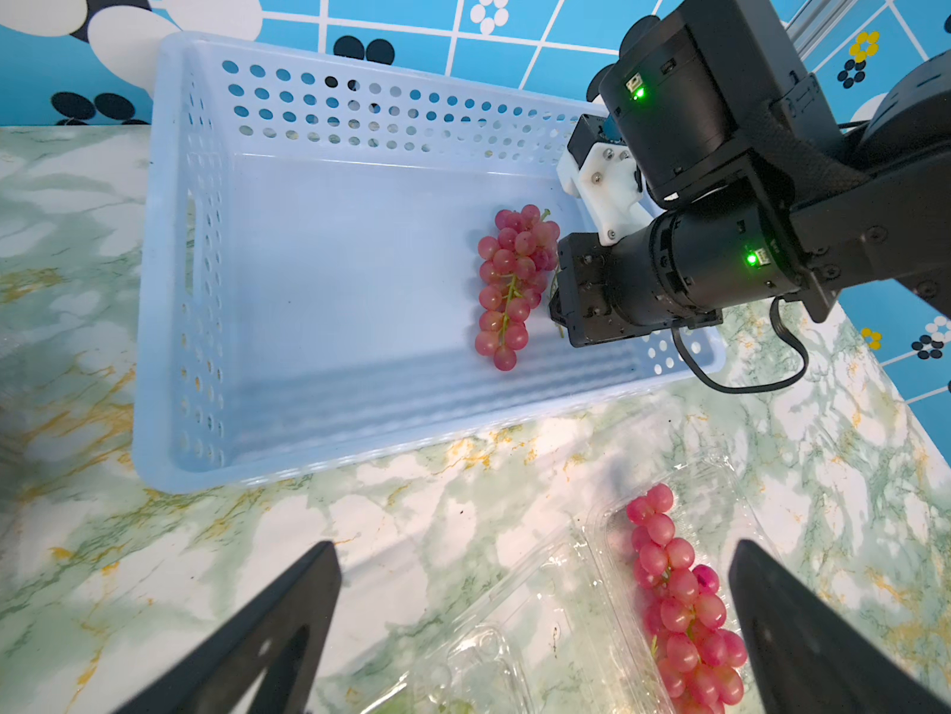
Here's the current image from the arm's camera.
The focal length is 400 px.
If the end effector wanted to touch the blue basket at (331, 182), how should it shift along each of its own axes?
0.162 m to the left; 0.045 m up; 0.287 m forward
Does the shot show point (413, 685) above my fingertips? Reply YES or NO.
NO
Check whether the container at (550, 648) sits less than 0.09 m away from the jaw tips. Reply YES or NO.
NO
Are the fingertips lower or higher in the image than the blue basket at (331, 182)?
lower
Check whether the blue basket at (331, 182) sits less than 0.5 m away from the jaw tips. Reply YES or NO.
YES
